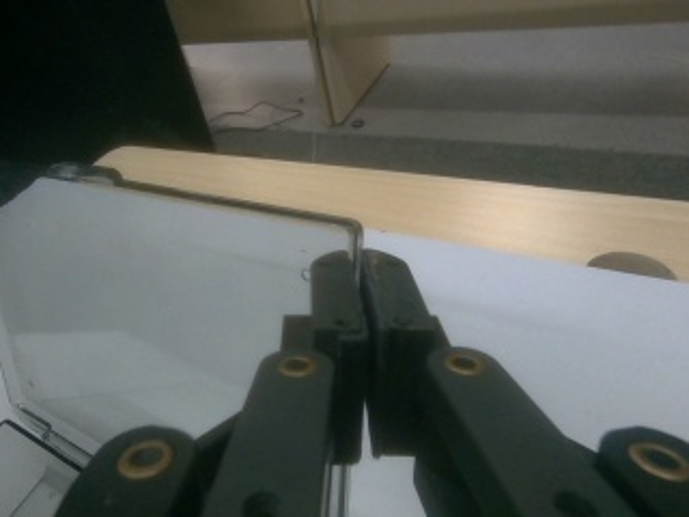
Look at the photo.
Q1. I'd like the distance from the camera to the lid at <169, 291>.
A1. 164 mm.

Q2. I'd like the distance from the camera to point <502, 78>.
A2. 1881 mm.

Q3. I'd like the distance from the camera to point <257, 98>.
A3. 2133 mm.

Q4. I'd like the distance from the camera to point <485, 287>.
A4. 286 mm.

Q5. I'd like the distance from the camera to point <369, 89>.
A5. 2000 mm.

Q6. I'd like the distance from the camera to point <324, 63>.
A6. 1640 mm.

